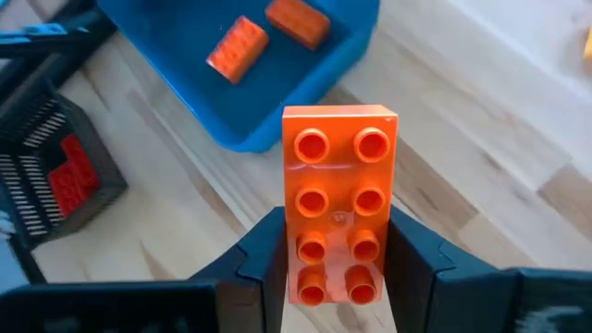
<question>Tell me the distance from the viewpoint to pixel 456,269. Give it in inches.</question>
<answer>Close to 2.4 in.</answer>
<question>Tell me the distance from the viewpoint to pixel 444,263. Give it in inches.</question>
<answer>Close to 2.6 in.</answer>
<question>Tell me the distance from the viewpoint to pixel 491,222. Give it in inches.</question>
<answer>Close to 10.4 in.</answer>
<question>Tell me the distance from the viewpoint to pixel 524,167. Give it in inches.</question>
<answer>Close to 10.5 in.</answer>
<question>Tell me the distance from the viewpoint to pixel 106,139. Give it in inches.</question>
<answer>Close to 14.4 in.</answer>
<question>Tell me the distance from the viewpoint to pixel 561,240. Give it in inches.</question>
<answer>Close to 9.9 in.</answer>
